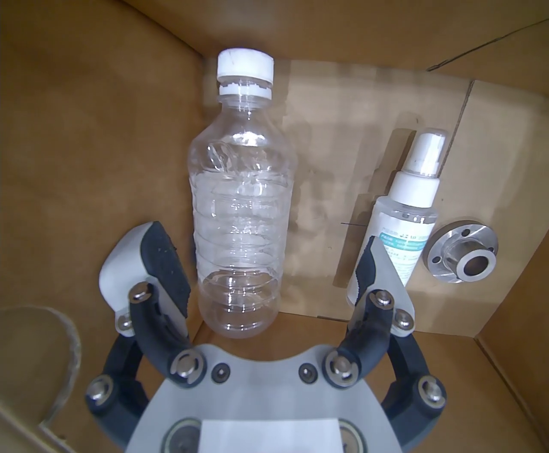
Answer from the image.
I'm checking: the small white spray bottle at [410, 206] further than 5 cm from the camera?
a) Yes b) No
a)
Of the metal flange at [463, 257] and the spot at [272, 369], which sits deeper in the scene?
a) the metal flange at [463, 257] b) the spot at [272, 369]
a)
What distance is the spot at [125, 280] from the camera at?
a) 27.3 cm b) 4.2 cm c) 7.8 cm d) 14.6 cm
c)
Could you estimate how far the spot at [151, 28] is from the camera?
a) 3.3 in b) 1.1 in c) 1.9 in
a)
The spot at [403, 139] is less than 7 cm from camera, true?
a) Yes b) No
b)
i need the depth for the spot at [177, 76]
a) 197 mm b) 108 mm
b)
